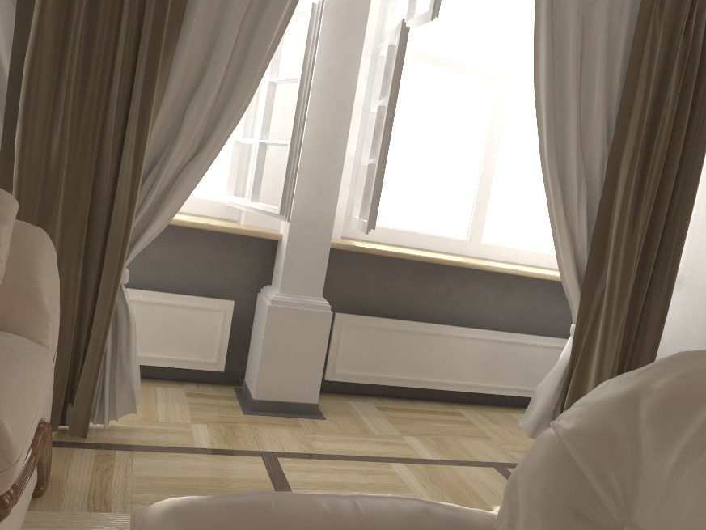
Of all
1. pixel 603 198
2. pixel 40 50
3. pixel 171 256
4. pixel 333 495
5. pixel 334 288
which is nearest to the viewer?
pixel 333 495

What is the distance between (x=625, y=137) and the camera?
10.3 ft

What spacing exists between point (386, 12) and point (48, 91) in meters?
1.83

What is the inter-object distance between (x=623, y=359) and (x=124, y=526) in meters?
2.35

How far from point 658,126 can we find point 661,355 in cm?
118

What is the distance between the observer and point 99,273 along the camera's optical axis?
2649 mm

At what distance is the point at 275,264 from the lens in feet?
11.2

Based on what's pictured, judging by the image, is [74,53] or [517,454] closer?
[74,53]

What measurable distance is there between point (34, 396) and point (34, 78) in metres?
1.24

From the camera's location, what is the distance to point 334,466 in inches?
108

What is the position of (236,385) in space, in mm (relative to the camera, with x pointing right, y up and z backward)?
(-580, -601, -3584)

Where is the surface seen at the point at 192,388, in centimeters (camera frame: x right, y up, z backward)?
(-77, -59, -343)

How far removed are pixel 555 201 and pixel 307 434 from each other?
58.7 inches

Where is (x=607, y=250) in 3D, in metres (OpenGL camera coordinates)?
(1.14, 0.07, -3.18)

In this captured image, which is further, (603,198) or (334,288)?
(334,288)

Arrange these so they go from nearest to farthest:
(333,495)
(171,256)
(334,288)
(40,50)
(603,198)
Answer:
(333,495) → (40,50) → (603,198) → (171,256) → (334,288)

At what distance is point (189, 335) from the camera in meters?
3.41

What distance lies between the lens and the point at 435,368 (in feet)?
12.4

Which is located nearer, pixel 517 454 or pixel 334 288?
pixel 517 454

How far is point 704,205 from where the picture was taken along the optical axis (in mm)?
3450

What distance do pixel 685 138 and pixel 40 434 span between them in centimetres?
290

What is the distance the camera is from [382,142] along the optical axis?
306cm

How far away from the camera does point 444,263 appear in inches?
141
